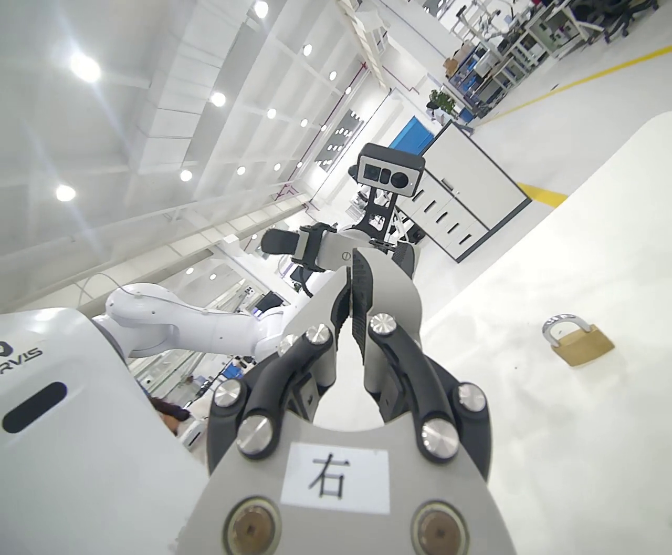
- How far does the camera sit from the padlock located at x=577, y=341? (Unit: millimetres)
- The camera is 223 millimetres from the padlock located at x=577, y=341.
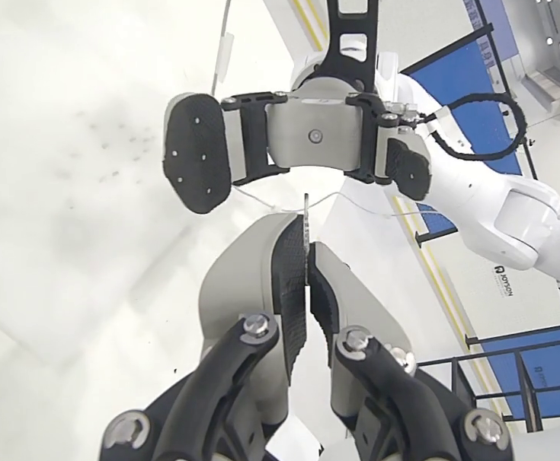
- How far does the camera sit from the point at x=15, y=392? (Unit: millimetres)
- The camera is 227 millimetres from the point at x=15, y=392.
